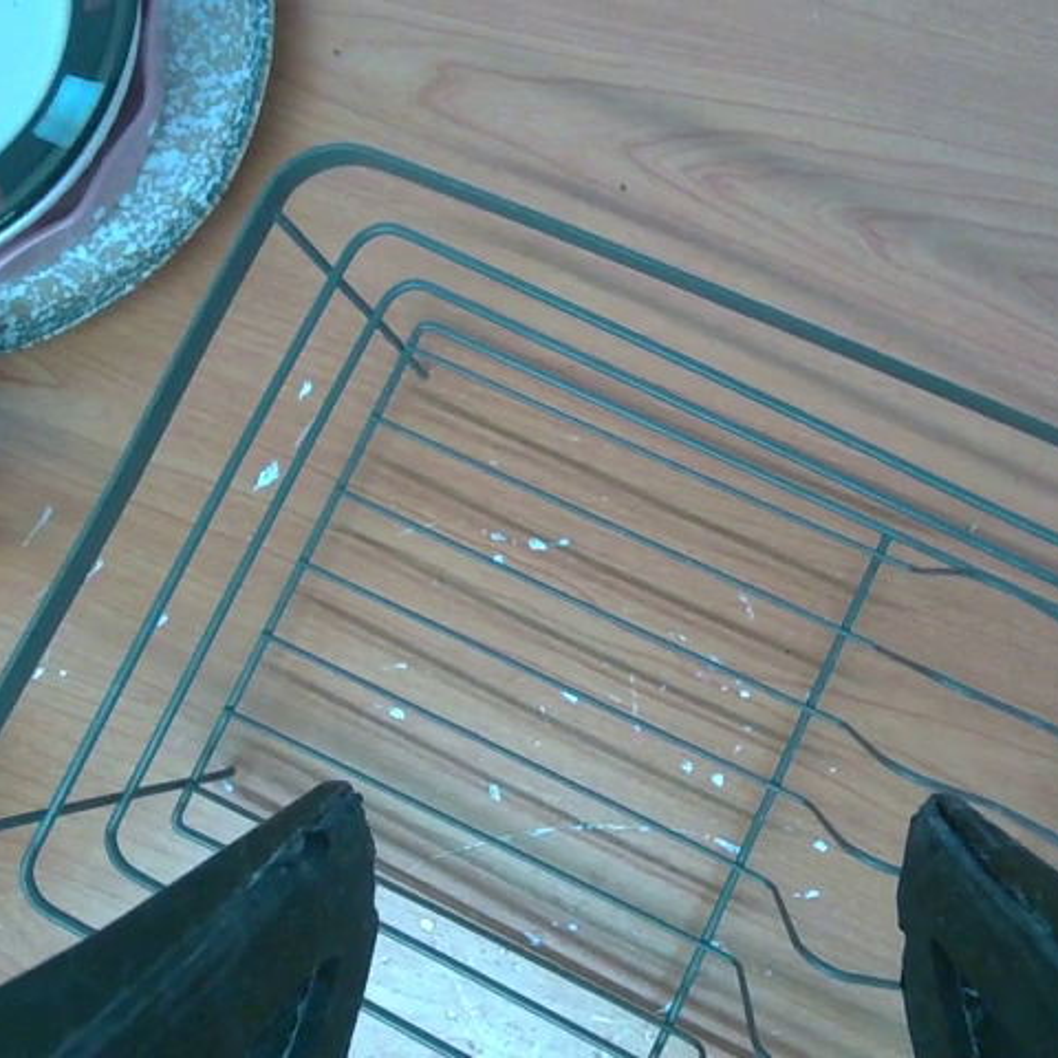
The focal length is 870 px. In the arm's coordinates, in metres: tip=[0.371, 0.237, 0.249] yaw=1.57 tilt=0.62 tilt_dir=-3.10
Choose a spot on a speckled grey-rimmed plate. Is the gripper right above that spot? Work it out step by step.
Speckled grey-rimmed plate: at (221, 38)
Going straight down, the gripper lands at: (667, 697)
Gap right in the picture: about -0.181 m
Gap up in the picture: about 0.269 m
Picture right, in the arm's axes = (cos(yaw), sin(yaw)) = (cos(1.57), sin(1.57)) = (0.001, 1.000)
Picture up, in the arm's axes = (-sin(yaw), cos(yaw)) = (-1.000, 0.001)
Move = gap right * picture right + gap up * picture up = -0.181 * (0.001, 1.000) + 0.269 * (-1.000, 0.001) = (-0.269, -0.181) m
Target = tip + move = (0.371, 0.237) + (-0.269, -0.181) = (0.102, 0.056) m
Distance to move = sqrt((-0.269)^2 + (-0.181)^2) = 0.324 m
Lined up (within 0.02 m)? 0.324 >= 0.02, so no
